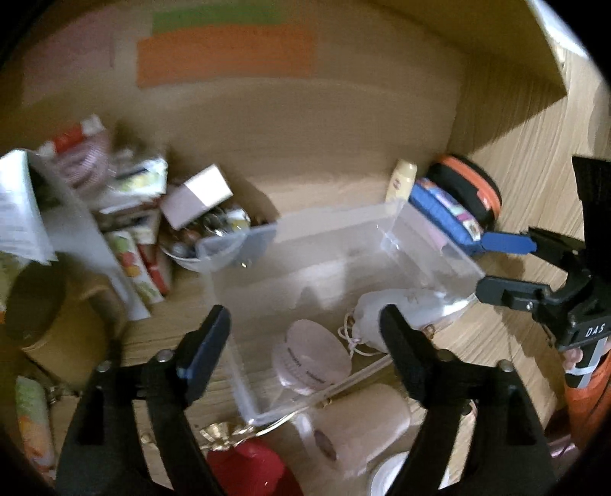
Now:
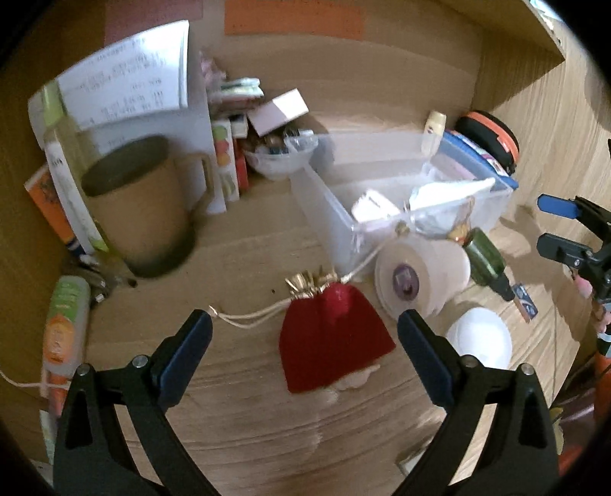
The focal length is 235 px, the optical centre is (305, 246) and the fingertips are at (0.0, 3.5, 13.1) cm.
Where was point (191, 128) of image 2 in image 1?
[86, 244]
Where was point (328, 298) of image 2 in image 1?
[242, 453]
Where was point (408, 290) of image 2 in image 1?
[327, 452]
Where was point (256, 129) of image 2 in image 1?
[170, 222]
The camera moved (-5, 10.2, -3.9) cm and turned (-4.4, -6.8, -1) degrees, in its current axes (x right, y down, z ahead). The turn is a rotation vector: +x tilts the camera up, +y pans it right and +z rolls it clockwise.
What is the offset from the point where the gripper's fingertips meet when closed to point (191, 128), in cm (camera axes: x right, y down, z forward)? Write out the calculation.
Match in image 1: (86, 244)
Lens distortion: too large to triangulate
Depth by eye ≈ 18.8 cm
Right of the camera ≈ -11.0 cm
Down from the camera ≈ -11.4 cm
From the fingertips = (right, down, depth) - fingertips = (-11.0, -11.4, 18.8) - (0.0, 3.5, 13.1) = (-11.0, -14.9, 5.7) cm
Between the fingers? no
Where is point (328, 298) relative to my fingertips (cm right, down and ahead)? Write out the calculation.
Match in image 1: (242, 453)
Lens distortion: too large to triangulate
Depth by eye ≈ 17.0 cm
Right of the camera = (x - centre x) · depth / focal length = (328 - 305) · 17.0 / 235 = 1.7 cm
Down from the camera = (y - centre y) · depth / focal length = (298 - 246) · 17.0 / 235 = 3.8 cm
From the fingertips = (right, down, depth) - fingertips = (1.7, 3.8, 17.0) - (0.0, 3.5, 13.1) = (1.7, 0.3, 3.9) cm
Between the fingers? no
